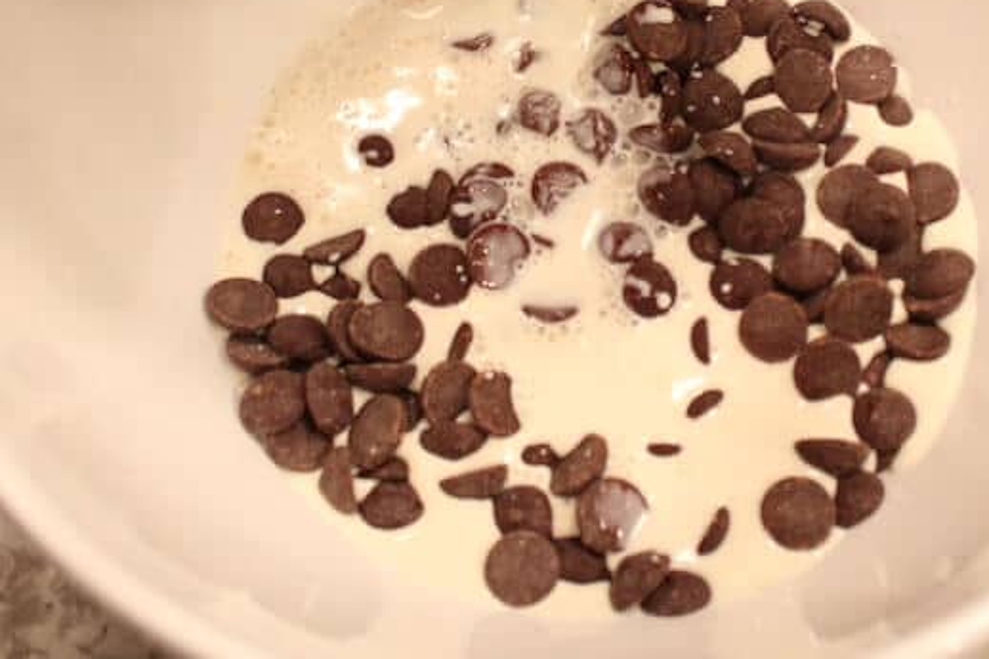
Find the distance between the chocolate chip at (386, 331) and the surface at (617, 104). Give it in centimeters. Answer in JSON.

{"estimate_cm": 6.9}

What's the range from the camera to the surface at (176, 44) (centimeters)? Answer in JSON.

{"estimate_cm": 41.3}

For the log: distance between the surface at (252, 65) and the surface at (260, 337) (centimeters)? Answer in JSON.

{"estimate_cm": 5.7}

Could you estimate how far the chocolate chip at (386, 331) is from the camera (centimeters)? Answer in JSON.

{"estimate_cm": 40.3}

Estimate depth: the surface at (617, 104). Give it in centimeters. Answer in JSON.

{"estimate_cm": 43.8}

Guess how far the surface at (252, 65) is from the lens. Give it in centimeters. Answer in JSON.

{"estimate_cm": 43.1}

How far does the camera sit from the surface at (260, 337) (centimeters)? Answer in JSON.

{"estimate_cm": 40.5}

